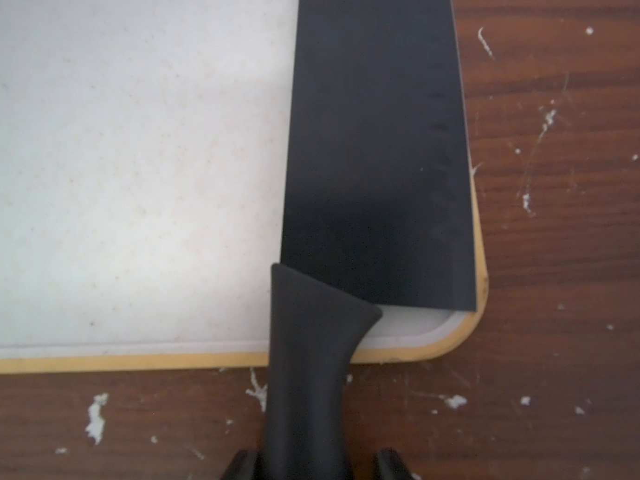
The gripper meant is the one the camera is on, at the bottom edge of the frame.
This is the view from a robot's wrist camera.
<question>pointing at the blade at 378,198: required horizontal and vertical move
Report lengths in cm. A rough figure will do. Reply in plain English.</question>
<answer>3 centimetres to the right and 6 centimetres up, roughly.</answer>
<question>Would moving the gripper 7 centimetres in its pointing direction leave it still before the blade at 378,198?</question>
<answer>no</answer>
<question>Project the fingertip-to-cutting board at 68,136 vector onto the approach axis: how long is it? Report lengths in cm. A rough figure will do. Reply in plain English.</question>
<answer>Roughly 7 centimetres.</answer>
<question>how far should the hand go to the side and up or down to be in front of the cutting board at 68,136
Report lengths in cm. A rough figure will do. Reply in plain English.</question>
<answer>Slide 10 centimetres to the left and 8 centimetres up.</answer>
